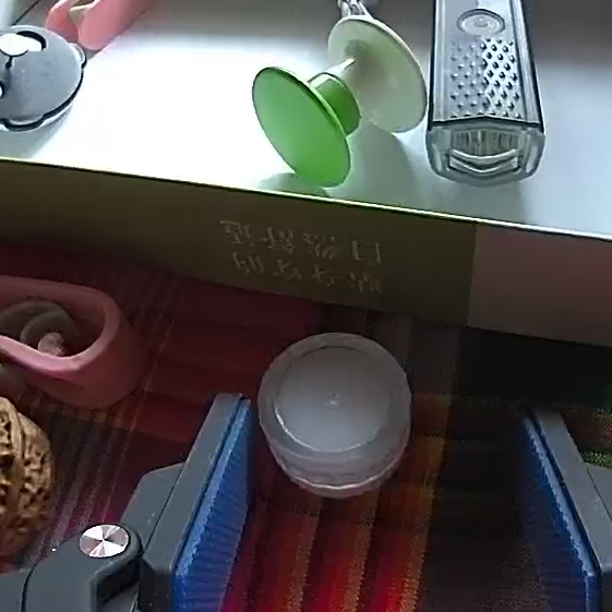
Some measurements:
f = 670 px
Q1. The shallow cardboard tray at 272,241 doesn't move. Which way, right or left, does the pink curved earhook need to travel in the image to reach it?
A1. right

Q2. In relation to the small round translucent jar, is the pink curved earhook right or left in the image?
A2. left

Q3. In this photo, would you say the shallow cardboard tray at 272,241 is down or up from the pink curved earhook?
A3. up

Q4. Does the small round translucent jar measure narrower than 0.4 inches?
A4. No.

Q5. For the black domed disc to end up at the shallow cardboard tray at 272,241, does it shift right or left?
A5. right

